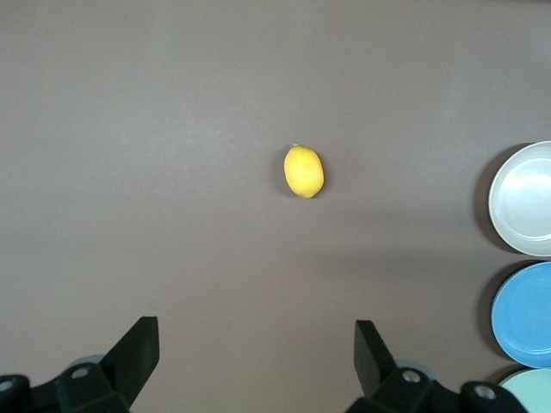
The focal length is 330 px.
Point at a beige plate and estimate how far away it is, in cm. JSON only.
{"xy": [523, 200], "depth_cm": 57.9}
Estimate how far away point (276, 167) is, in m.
0.59
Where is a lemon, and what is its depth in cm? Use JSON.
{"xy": [303, 170], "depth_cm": 53.6}
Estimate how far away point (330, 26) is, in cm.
56.8
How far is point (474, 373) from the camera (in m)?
0.62
